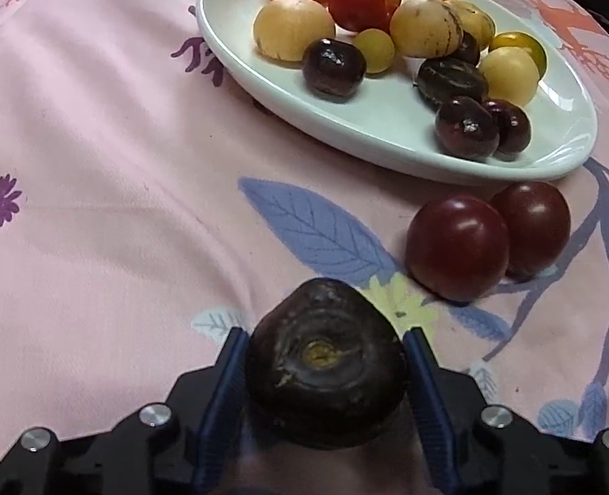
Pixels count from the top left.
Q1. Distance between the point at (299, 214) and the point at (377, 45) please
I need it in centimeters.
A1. 11.2 cm.

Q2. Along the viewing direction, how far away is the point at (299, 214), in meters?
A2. 0.168 m.

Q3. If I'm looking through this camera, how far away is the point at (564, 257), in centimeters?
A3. 18.0 cm.

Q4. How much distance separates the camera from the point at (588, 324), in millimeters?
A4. 159 mm.

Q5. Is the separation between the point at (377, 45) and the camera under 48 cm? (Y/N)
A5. Y.

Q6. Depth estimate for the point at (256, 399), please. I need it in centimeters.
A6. 10.8 cm.

